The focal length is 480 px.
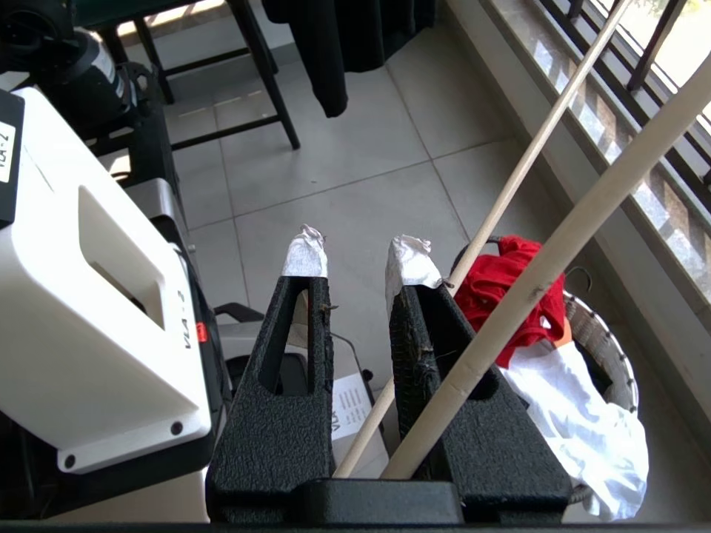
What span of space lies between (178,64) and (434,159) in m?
0.940

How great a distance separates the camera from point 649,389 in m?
1.063

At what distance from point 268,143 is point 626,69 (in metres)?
0.982

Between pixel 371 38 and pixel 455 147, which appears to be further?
pixel 455 147

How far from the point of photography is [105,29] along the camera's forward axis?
42.02 inches

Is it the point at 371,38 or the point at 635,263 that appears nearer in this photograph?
the point at 371,38

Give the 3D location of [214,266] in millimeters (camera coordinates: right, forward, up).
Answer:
(-404, 1350, 1)

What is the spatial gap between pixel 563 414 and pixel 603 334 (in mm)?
163

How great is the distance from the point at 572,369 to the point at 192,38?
149.8cm

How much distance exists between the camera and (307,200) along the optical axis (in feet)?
4.647

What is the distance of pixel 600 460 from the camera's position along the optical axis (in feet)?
2.227

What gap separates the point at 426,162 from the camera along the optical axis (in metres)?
1.424

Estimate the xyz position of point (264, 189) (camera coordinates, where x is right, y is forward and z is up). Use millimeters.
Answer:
(-280, 1458, 234)

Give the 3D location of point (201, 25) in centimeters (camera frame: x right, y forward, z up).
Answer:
(-50.5, 154.1, 79.0)

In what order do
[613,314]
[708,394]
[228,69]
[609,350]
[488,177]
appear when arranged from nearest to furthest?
1. [609,350]
2. [708,394]
3. [613,314]
4. [488,177]
5. [228,69]

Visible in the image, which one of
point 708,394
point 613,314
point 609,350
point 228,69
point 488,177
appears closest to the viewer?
point 609,350

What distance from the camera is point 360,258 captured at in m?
1.302

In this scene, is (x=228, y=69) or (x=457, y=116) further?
(x=228, y=69)

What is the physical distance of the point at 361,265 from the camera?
129.1 cm

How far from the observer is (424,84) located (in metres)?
1.575

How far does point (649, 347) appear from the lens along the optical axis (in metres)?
1.070

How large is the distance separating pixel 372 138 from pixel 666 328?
914 millimetres

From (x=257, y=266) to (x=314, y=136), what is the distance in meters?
0.485
